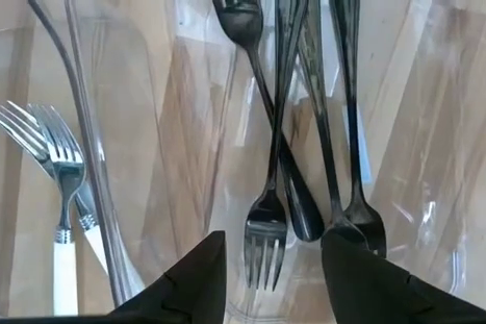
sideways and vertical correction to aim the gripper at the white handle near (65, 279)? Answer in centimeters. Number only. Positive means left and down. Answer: [13.9, 8.6]
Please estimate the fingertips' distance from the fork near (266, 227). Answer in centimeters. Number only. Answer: 9.0
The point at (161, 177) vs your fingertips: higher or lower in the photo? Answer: higher
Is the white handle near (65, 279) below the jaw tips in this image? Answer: yes
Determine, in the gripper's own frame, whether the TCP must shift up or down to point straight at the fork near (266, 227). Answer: down
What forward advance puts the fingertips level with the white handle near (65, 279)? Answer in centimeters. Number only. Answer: 9.8
